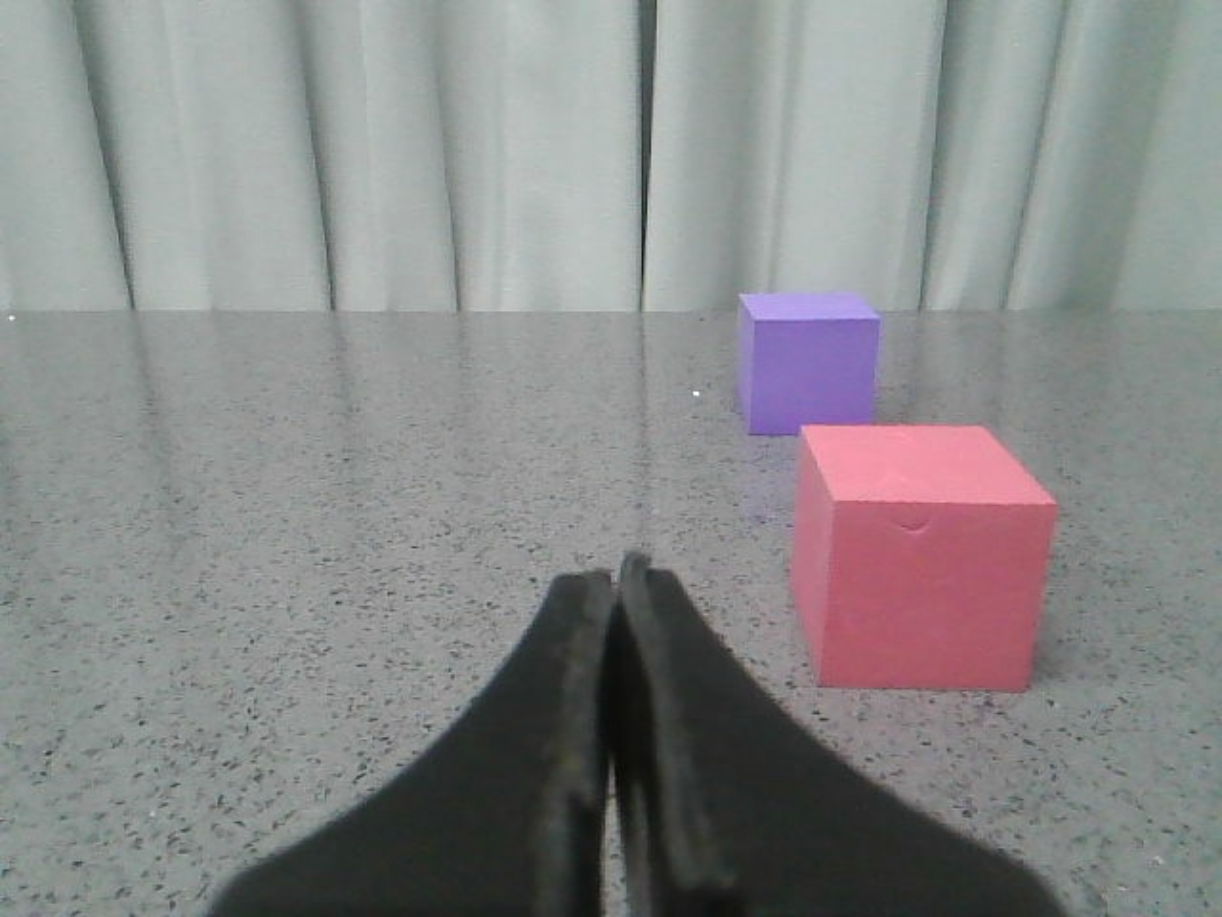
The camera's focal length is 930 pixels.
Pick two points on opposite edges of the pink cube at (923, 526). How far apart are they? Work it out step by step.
Real size ≈ 8.3 cm
Opposite edges: (921, 689), (925, 425)
Apparent size = √((925 − 921)² + (689 − 425)²) = 264 px
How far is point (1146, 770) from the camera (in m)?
0.242
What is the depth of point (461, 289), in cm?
73.8
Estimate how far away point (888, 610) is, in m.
0.267
